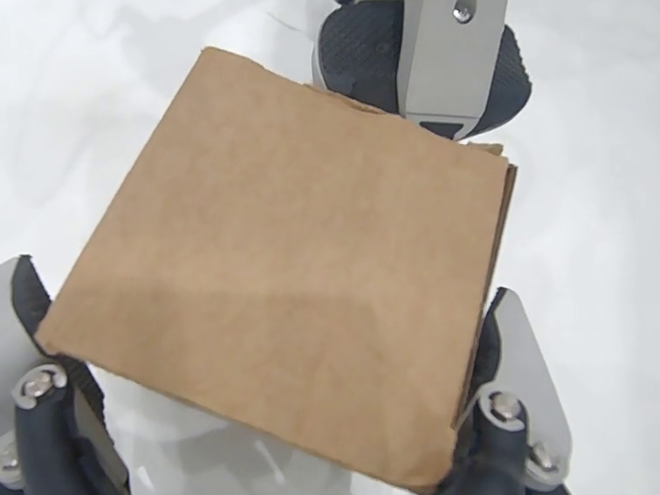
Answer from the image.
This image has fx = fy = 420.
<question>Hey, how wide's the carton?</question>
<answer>~0.084 metres</answer>
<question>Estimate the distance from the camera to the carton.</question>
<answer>~0.092 metres</answer>
